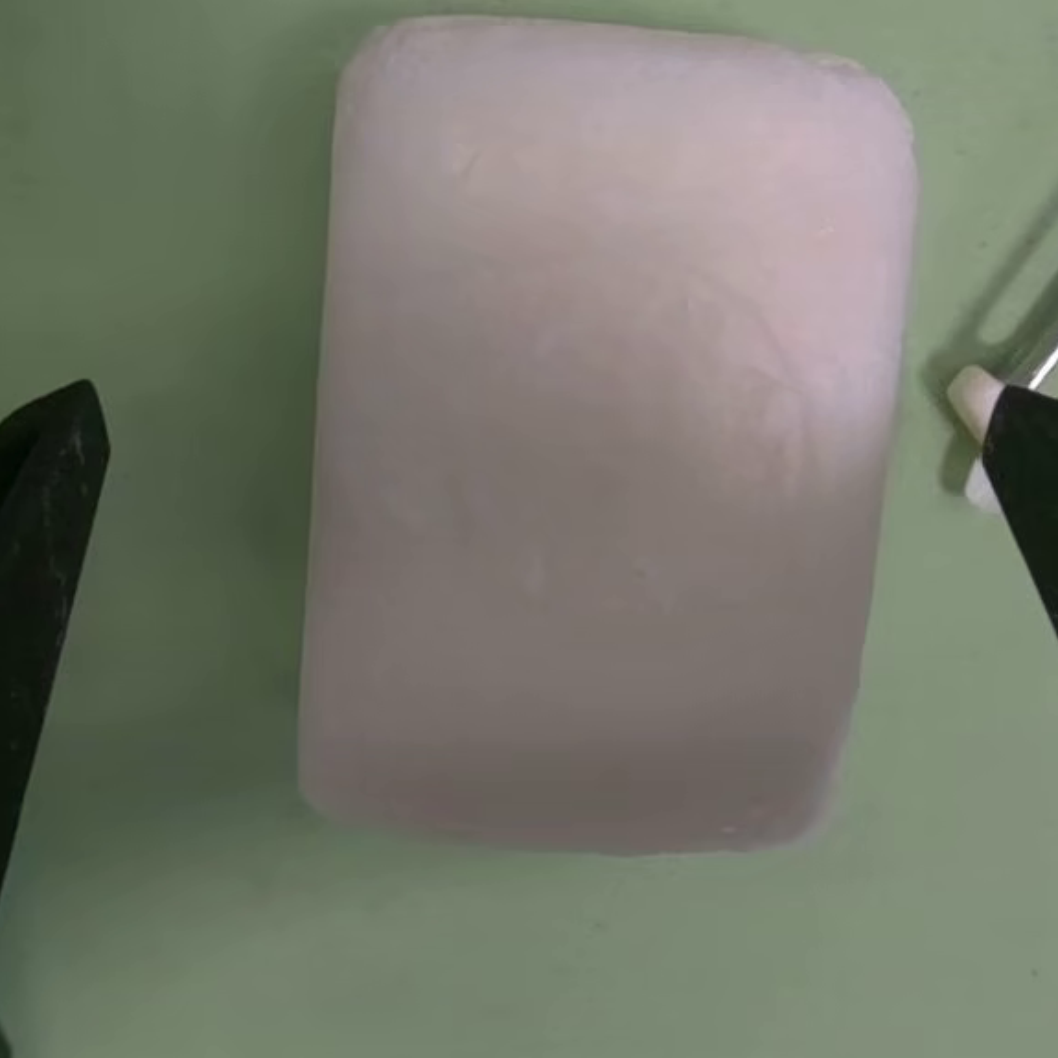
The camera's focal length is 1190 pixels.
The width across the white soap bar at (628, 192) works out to 6.0 cm.
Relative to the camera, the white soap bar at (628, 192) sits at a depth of 12.0 cm.
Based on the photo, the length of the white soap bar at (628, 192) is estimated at 8.7 cm.
